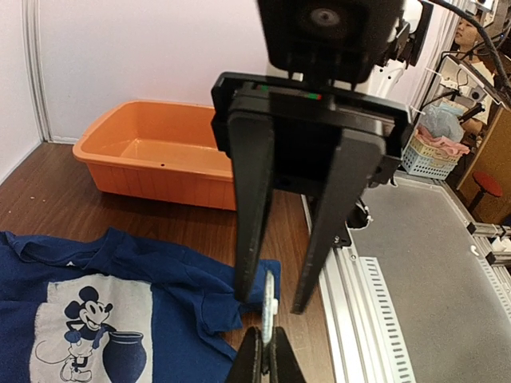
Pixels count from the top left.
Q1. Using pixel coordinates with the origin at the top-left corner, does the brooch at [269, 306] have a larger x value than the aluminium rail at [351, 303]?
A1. No

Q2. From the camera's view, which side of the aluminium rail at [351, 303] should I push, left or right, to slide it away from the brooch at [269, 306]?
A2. Left

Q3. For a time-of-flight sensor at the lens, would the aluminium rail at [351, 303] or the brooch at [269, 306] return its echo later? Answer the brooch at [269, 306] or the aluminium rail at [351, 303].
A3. The aluminium rail

